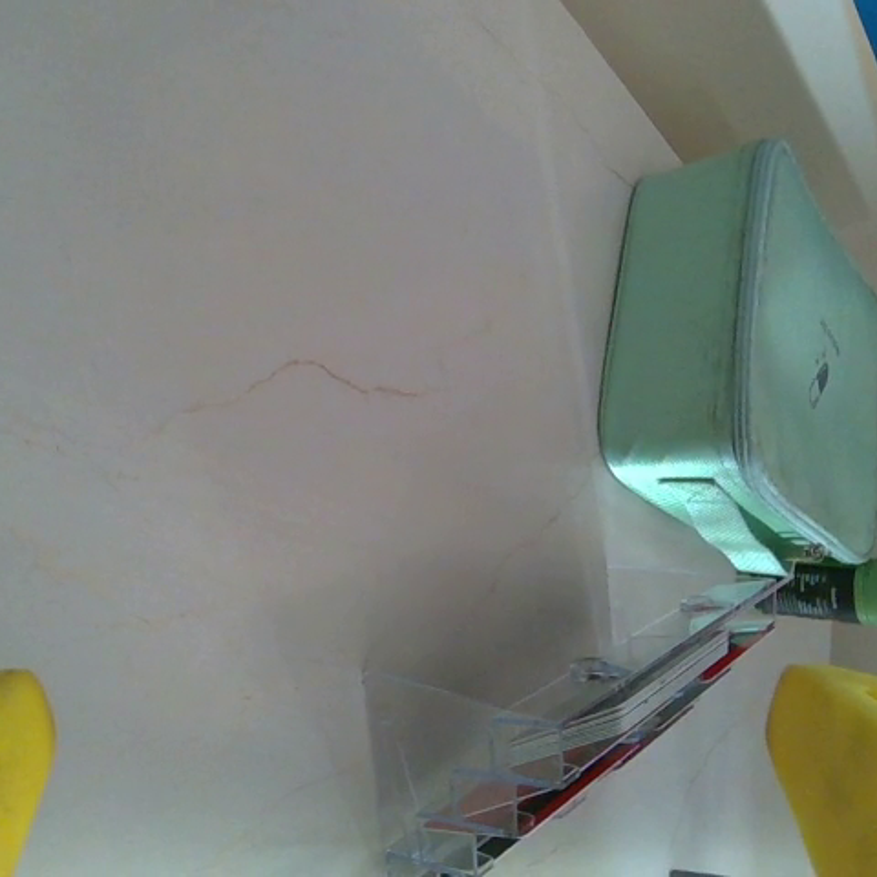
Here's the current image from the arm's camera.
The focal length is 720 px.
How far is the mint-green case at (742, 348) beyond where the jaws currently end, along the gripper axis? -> 30.1 cm
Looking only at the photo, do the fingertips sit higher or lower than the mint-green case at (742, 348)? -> lower
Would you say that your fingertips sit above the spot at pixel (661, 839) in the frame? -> yes
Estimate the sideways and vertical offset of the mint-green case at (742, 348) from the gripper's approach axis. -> 18.3 cm to the right and 5.2 cm down
